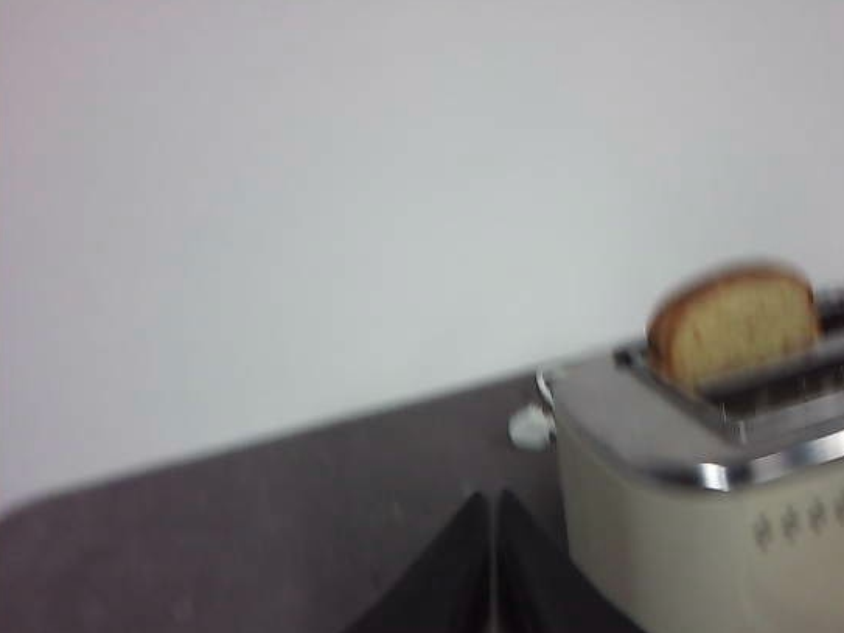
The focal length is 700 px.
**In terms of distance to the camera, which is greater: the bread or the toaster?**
The bread

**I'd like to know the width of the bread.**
Around 58mm

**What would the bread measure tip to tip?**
Around 101mm

